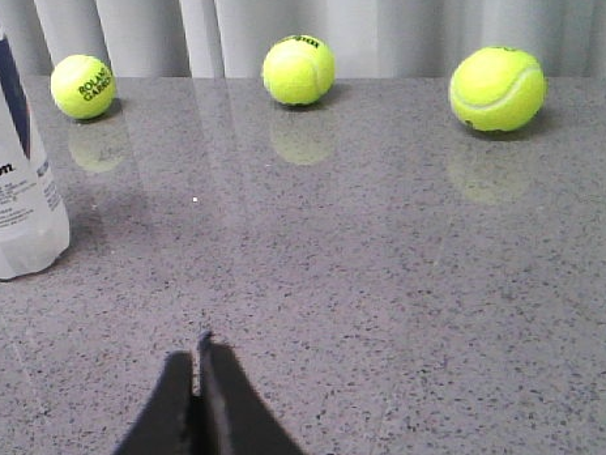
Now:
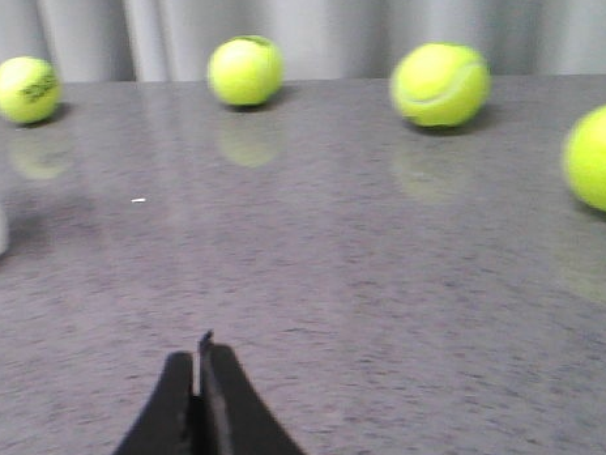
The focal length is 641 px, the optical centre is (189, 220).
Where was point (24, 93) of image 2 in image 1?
[81, 90]
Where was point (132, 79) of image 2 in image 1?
[184, 74]
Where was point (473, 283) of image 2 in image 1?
[531, 295]
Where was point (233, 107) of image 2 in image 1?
[285, 106]
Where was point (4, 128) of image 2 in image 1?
[63, 123]
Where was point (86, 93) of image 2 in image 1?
[140, 88]
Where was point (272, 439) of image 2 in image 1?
on the gripper
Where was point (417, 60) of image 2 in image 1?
[472, 65]
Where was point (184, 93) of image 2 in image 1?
[237, 90]
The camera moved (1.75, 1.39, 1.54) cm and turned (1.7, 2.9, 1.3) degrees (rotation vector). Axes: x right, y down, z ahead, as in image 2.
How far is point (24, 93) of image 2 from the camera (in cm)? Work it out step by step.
Same point in image 1: (81, 90)
Lens distortion: small
Without the rotation = (81, 90) rotated by (-1.7, -2.9, -1.3) degrees = (45, 111)
Disparity in x = 45 - 24 = 21 px
Pixels from centre = 45 - 189 = -144 px
Depth = (focal length · move right - pixels from centre · move ahead) / disparity = (641 · 1.75 - (-144) · 1.54) / 21 = (1121.75 - (-221.76)) / 21 = 1343.51 / 21 = 64.0 cm
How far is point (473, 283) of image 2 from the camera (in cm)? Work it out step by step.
Same point in image 1: (531, 295)
Lens distortion: small
Without the rotation = (531, 295) rotated by (-1.7, -2.9, -1.3) degrees = (493, 305)
Disparity in y = 305 - 283 = 22 px
Pixels from centre = 305 - 220 = 85 px
Depth = (focal length · move down - pixels from centre · move ahead) / disparity = (641 · 1.39 - 85 · 1.54) / 22 = (890.99 - 130.9) / 22 = 760.09 / 22 = 34.5 cm
